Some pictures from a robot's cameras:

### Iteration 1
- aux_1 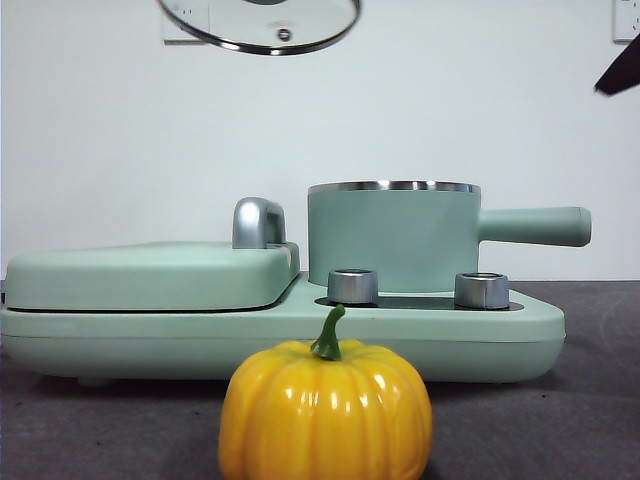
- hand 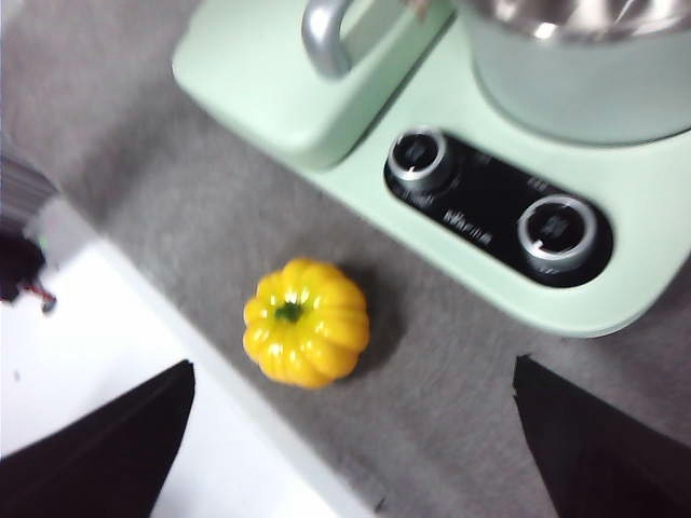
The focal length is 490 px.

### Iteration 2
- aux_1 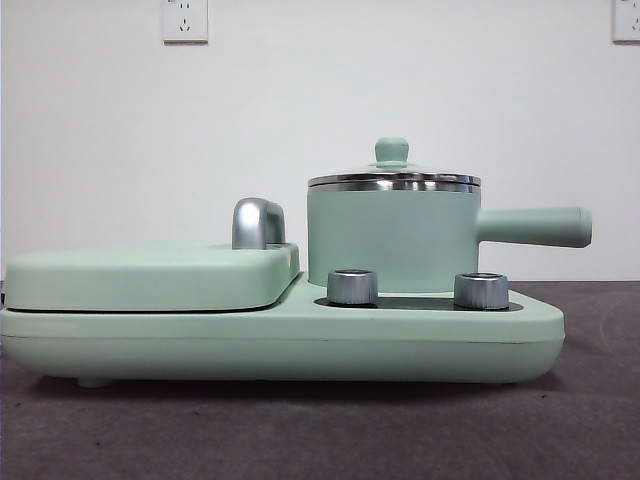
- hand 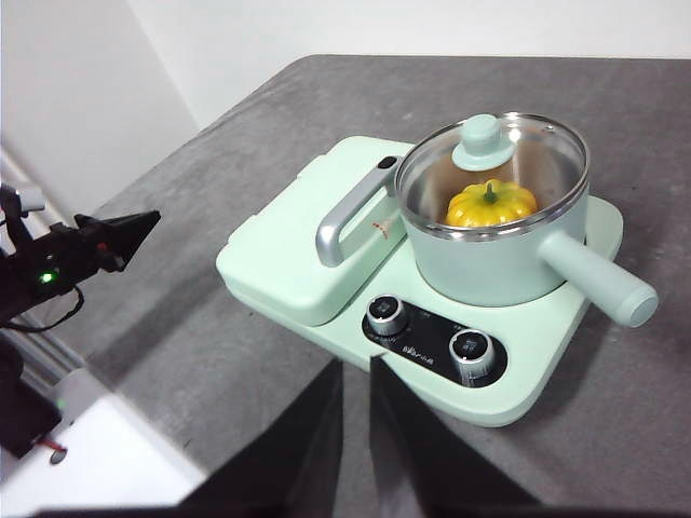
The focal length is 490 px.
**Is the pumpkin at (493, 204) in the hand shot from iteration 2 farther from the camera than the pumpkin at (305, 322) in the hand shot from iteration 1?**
Yes.

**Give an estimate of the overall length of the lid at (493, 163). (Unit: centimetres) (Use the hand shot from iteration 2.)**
15.1

